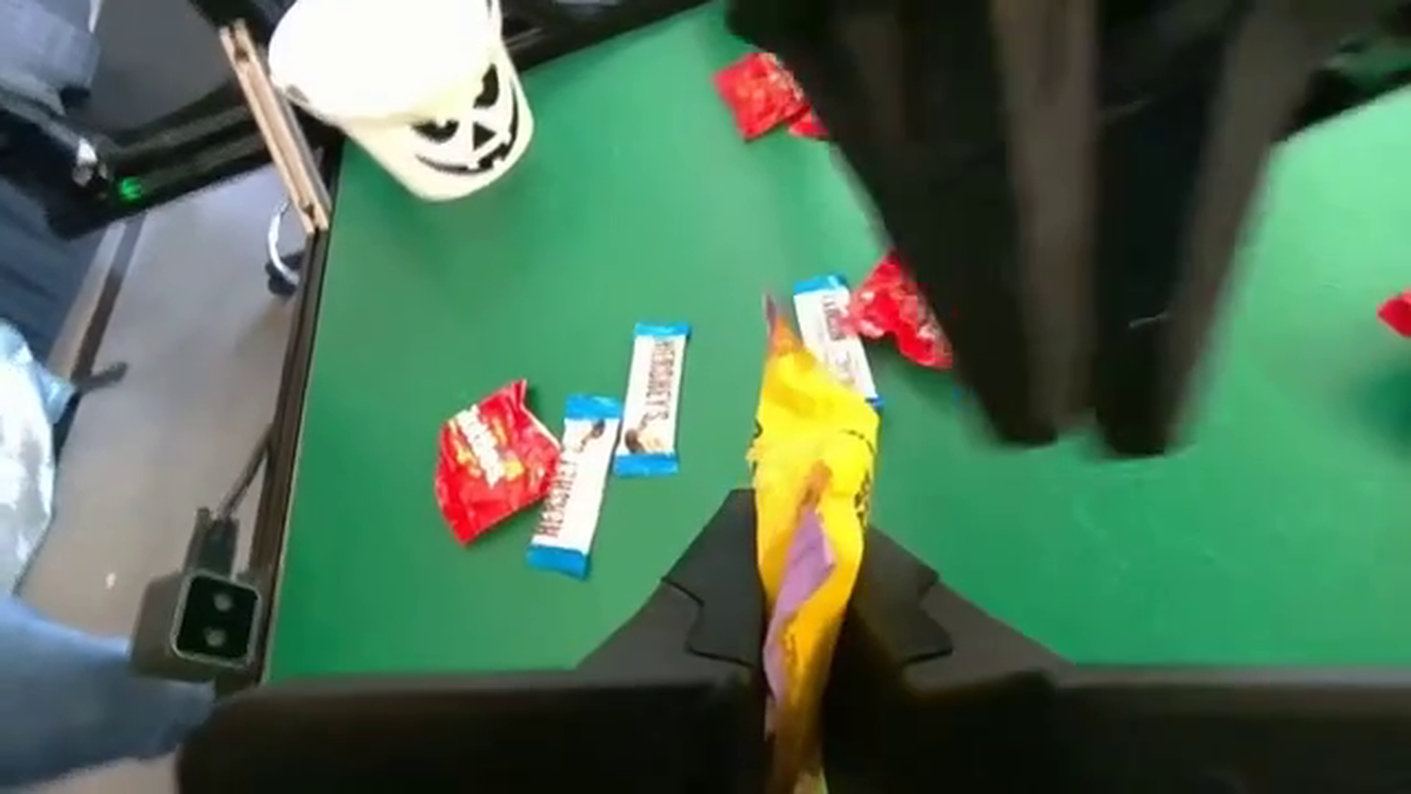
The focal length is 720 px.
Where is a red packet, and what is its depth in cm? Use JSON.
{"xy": [497, 462], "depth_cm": 39.0}
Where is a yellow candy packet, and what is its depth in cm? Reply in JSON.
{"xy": [816, 492], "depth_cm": 8.2}
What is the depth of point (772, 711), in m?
0.072
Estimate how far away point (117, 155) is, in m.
0.628
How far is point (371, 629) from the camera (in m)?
0.364
